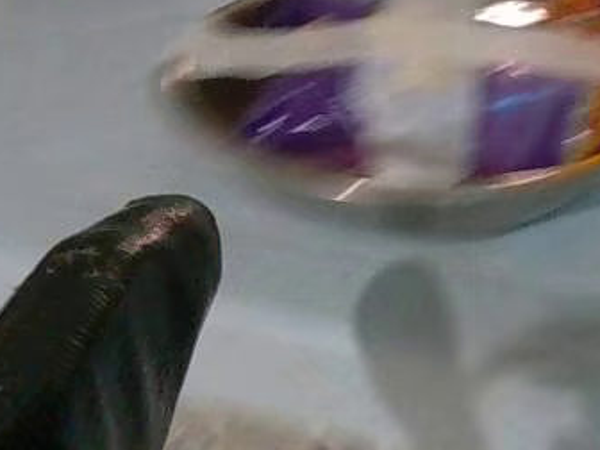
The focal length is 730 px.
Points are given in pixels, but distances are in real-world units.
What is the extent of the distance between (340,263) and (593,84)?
94mm

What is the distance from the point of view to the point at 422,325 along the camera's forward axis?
18.4cm

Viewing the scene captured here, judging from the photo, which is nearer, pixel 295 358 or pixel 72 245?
pixel 72 245

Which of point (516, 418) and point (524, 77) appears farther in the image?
point (524, 77)

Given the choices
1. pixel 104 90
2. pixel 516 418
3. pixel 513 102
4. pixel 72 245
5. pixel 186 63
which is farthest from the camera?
pixel 104 90

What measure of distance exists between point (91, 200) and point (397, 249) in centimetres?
9.4

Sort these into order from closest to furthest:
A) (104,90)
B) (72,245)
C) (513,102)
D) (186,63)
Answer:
(72,245) < (513,102) < (186,63) < (104,90)

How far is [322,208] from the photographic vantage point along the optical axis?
196mm

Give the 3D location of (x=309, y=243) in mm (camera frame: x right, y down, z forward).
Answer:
(3, 5, 208)

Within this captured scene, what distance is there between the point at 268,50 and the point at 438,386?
12.5cm

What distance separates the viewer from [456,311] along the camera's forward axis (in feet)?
0.612

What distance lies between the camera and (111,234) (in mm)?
82

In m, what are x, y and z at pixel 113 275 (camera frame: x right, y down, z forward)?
(-0.018, 0.005, 0.074)

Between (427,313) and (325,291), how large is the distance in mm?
27

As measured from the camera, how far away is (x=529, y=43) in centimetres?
22.8

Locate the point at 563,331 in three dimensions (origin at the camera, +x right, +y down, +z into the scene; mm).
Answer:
(67, 27, 179)

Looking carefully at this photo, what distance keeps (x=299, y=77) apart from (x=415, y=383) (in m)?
0.101

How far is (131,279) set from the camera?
7.5cm

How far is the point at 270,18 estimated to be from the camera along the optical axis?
0.272 meters

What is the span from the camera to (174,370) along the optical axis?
0.297ft

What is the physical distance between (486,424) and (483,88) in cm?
9.6

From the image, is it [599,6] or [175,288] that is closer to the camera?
[175,288]

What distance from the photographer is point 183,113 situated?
8.45 inches
